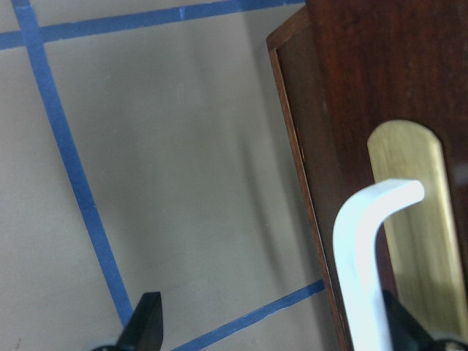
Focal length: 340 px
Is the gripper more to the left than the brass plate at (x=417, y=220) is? Yes
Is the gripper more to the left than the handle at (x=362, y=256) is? Yes
